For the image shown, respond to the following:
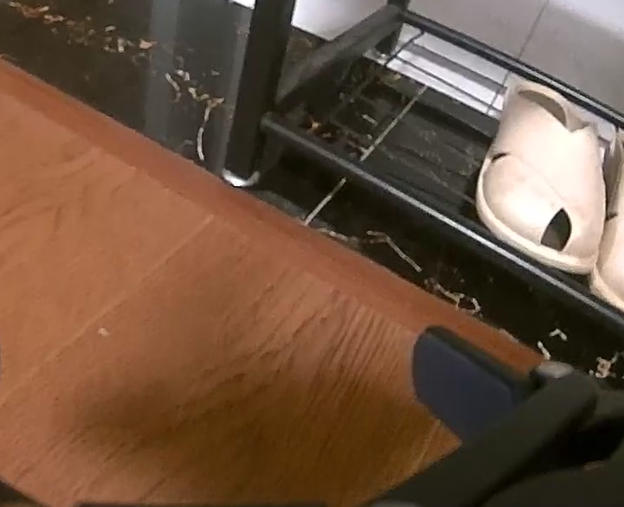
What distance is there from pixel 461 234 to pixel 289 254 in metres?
0.112

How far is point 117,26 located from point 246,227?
0.971 ft

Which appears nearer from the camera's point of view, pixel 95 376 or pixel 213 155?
pixel 95 376

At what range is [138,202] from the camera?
16.47 inches

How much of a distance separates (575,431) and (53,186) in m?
0.389

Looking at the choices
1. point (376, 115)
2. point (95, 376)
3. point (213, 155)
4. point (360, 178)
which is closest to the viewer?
point (95, 376)

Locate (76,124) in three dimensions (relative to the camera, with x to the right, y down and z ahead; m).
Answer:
(-0.179, -0.098, 0.461)

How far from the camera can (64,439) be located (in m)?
0.290

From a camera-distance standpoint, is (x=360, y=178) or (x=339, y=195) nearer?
(x=360, y=178)

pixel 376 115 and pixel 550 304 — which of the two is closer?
pixel 550 304

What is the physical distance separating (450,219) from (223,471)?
0.676ft

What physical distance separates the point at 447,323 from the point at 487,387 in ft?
0.991

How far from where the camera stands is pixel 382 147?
0.536 metres

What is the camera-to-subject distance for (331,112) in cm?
55.7

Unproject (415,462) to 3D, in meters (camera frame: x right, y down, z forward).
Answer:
(0.059, 0.113, 0.334)

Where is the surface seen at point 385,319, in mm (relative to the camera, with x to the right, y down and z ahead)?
(46, 42, 400)

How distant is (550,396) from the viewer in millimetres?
93

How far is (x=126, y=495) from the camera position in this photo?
11.04 inches

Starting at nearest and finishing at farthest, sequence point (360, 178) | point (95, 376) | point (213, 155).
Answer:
point (95, 376) → point (360, 178) → point (213, 155)

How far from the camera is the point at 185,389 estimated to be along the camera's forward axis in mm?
330

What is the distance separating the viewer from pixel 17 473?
10.64 inches

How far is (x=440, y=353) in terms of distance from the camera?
0.435 ft

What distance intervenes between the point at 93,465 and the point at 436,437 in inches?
7.25
